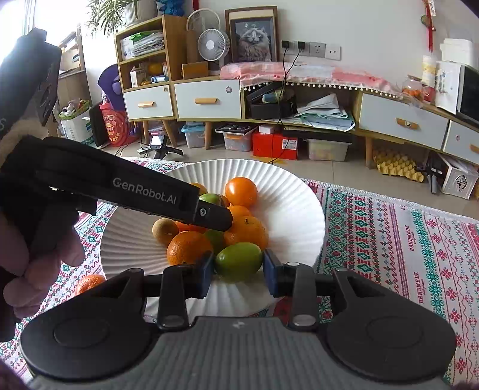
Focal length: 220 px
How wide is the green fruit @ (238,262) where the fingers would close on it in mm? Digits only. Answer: 31
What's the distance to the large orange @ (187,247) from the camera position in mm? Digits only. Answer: 162
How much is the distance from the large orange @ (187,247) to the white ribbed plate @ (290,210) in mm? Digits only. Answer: 104
